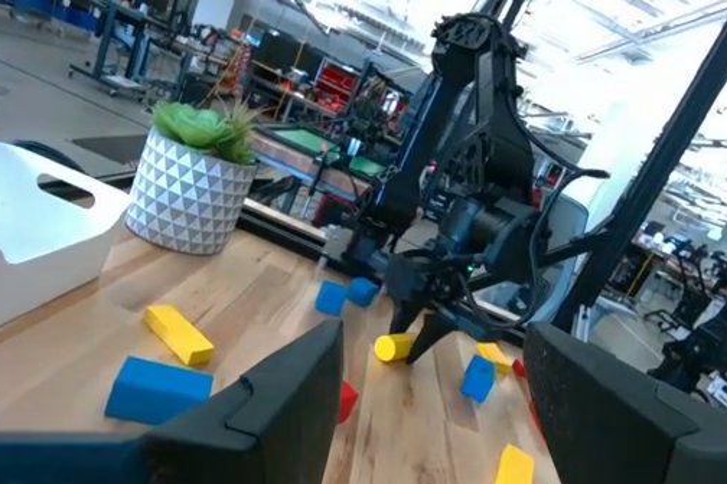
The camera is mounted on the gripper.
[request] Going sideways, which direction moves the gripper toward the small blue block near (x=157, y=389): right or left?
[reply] left
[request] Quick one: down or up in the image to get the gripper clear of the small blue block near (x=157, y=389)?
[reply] up
